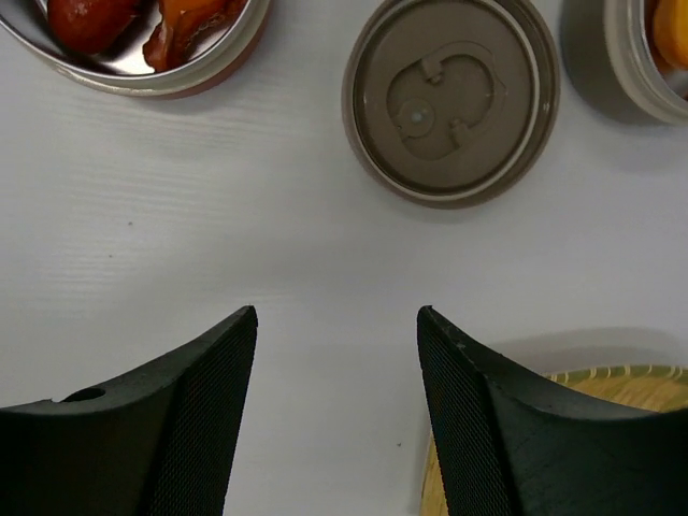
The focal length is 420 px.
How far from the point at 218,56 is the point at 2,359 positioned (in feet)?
0.674

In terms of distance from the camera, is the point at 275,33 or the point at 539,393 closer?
the point at 539,393

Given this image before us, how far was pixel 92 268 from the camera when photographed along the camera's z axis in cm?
22.7

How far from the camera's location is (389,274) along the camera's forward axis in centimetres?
25.4

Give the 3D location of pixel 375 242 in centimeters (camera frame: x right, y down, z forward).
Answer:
(1.9, -1.1, 24.8)

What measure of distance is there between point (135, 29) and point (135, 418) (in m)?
0.190

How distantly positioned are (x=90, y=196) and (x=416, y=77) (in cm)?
18.2

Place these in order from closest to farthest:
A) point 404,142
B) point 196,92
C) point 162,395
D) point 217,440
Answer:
point 162,395 → point 217,440 → point 196,92 → point 404,142

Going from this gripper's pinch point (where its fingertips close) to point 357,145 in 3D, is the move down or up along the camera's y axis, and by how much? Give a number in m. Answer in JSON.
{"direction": "up", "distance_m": 0.081}

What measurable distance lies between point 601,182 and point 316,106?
0.182 metres

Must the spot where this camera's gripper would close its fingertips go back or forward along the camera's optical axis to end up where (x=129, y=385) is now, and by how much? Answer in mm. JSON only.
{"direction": "back", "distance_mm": 67}

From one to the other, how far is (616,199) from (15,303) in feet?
1.176

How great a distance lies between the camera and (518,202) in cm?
25.5

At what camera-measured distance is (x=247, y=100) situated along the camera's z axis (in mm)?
217

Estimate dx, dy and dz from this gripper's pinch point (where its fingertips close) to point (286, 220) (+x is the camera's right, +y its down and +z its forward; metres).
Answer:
(-0.028, -0.043, 0.088)

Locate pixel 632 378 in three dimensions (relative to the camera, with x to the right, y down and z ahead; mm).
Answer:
(189, 77, 272)

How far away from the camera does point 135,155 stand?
0.708 ft

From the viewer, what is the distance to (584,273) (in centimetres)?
27.5

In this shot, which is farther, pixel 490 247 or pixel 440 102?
pixel 490 247

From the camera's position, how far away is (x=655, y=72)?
19.0 cm

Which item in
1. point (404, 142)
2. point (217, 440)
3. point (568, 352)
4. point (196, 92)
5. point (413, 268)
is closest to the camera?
point (217, 440)

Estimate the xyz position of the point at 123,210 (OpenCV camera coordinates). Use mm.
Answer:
(-117, -27, 222)

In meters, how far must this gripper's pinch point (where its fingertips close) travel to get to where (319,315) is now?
0.106

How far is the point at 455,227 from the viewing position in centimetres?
25.3

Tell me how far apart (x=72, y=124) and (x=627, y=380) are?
14.14 inches

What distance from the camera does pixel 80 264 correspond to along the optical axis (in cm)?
22.5

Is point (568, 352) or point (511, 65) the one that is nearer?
point (511, 65)
